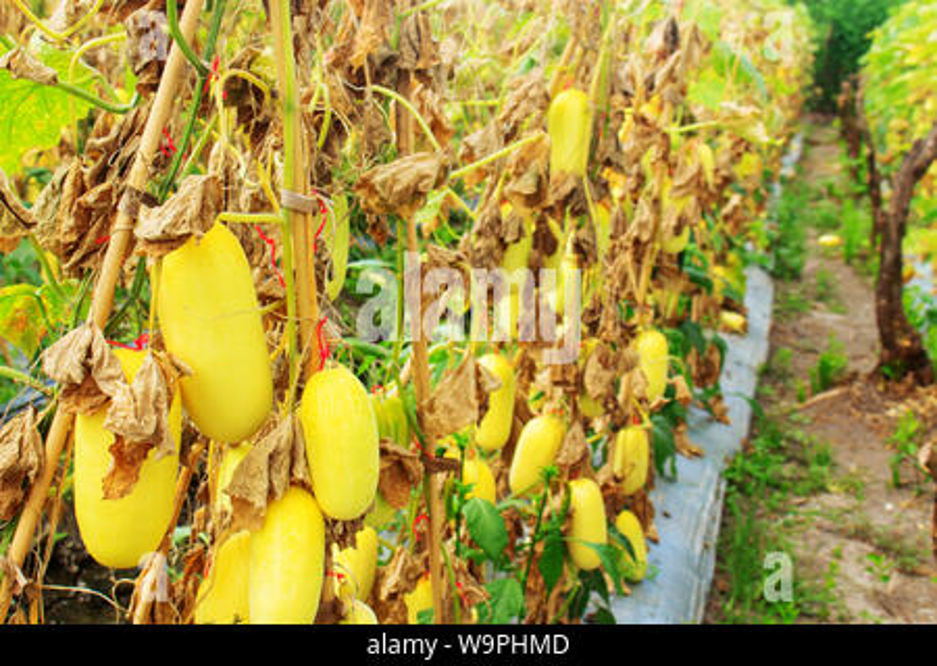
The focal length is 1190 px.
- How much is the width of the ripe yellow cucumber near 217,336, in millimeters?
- roughly 90 mm
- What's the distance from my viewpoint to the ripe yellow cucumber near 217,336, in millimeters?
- Close to 1099 mm.
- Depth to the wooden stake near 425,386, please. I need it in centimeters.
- Maybe 146.0 cm.
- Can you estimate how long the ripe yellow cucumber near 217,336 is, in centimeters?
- Around 18.9 cm long.
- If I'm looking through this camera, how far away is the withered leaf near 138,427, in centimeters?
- Maybe 105.5 cm.
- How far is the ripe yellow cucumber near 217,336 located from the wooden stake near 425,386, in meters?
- They're about 0.408 m apart.
